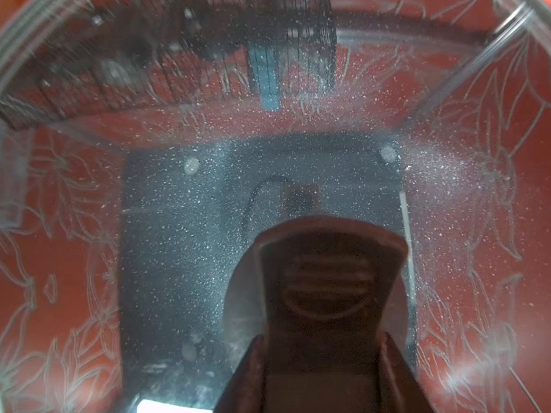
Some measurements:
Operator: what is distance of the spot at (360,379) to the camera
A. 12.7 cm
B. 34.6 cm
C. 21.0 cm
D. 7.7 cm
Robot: D
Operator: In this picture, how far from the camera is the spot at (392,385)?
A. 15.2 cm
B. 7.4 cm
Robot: B
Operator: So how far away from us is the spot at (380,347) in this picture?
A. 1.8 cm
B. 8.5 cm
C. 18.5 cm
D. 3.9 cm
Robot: B
